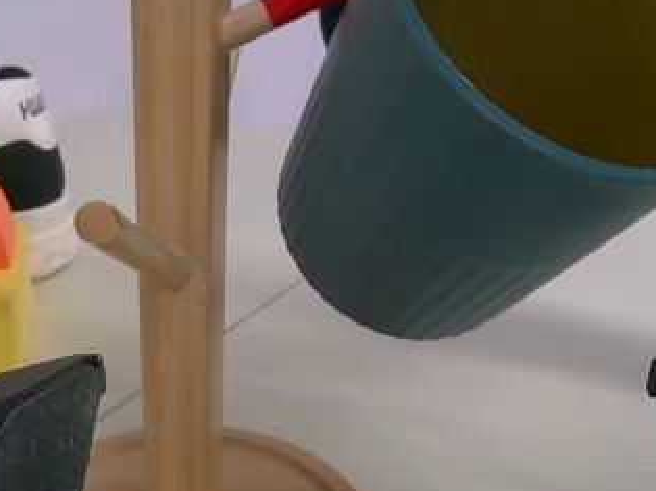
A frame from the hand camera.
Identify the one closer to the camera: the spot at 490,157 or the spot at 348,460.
That's the spot at 490,157.
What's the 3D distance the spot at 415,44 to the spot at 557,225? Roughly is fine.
~4 cm
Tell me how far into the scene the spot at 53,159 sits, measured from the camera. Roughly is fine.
47 cm from the camera.
